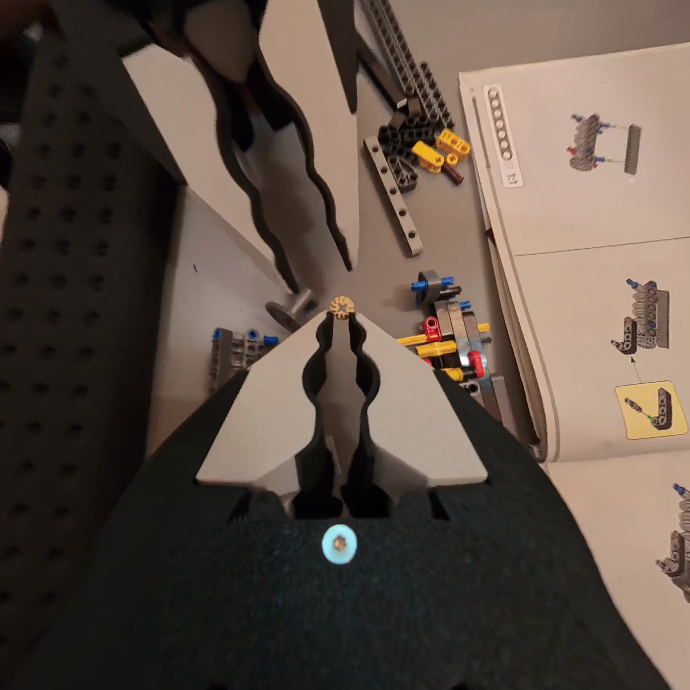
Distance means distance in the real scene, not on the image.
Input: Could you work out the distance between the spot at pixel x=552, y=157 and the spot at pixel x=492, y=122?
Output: Roughly 4.7 centimeters.
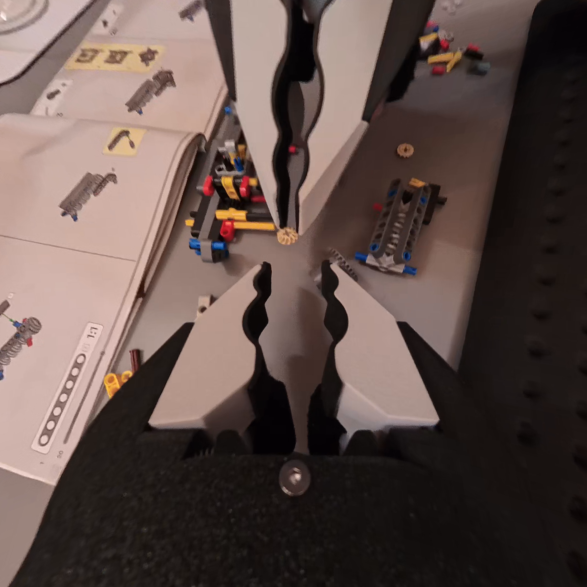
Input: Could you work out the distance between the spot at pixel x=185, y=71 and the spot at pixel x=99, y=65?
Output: Roughly 9.6 centimeters.
